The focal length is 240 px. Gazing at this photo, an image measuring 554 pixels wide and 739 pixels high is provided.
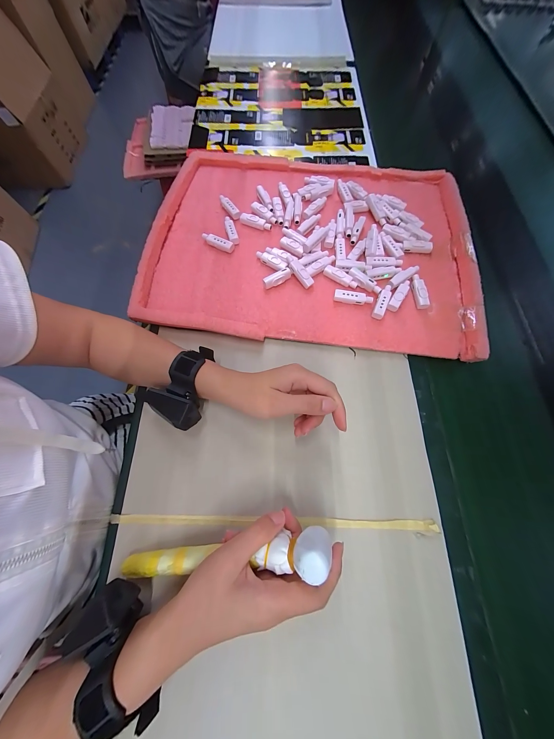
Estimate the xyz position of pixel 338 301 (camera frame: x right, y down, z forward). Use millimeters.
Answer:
(93, -102, 354)

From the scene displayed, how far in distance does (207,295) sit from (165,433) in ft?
0.688

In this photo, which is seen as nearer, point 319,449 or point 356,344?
point 319,449

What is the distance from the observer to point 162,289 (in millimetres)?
366

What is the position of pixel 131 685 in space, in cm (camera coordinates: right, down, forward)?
(-11.2, 24.5, 18.2)

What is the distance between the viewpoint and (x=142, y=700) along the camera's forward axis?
18.6 cm

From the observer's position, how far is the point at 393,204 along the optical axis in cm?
41.1

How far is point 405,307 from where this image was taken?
0.351 metres

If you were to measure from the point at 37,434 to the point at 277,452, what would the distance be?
228mm

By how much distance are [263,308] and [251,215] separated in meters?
0.177

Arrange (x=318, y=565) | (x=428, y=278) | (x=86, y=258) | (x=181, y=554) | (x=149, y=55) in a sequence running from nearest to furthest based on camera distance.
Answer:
(x=318, y=565)
(x=181, y=554)
(x=428, y=278)
(x=86, y=258)
(x=149, y=55)

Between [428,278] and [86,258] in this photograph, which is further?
[86,258]

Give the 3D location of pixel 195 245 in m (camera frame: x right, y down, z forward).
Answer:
(-0.140, -0.213, 0.402)

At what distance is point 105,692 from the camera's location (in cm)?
17.9

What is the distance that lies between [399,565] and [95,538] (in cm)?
33.7

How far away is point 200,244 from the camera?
400mm

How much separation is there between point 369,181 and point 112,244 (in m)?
1.568

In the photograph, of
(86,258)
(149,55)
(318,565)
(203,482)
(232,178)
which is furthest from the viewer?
(149,55)

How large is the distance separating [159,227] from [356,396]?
412 millimetres

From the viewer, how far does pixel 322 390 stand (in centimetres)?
24.5

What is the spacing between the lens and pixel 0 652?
145 mm

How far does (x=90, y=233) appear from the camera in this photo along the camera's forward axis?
1.477m

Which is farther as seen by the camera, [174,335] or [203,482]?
[174,335]
